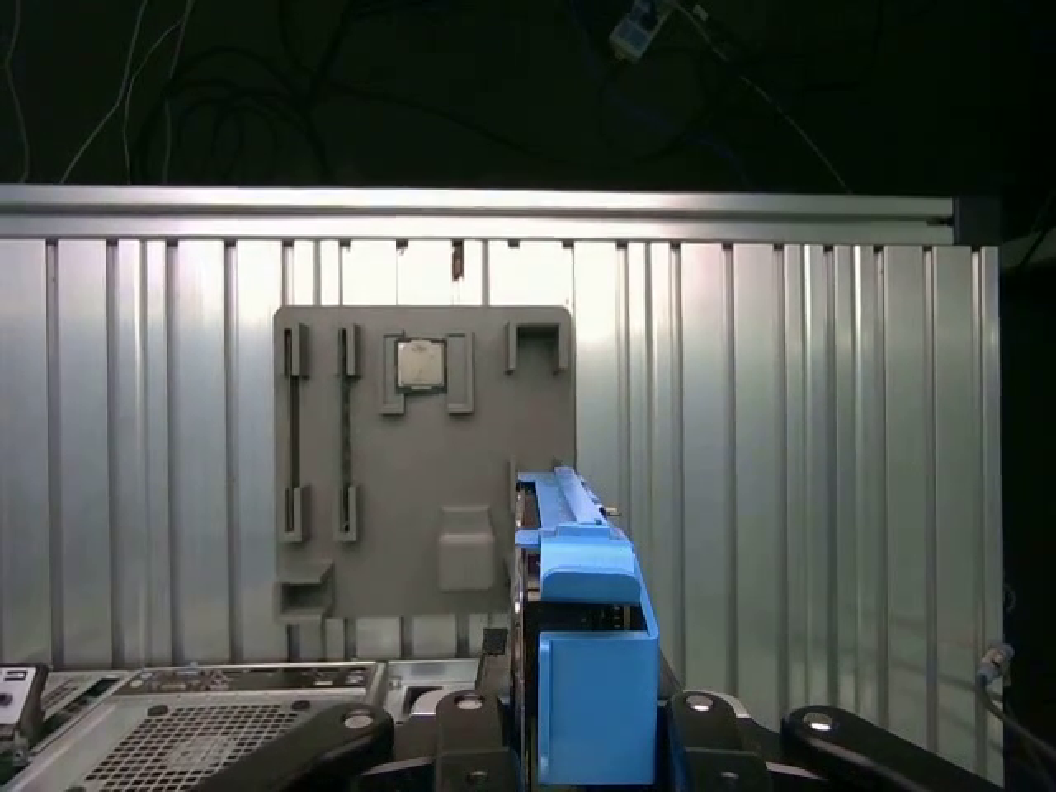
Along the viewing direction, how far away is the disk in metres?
approximately 0.113 metres
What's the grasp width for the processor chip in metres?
approximately 0.033 metres
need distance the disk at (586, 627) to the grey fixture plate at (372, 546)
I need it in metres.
approximately 0.366 metres
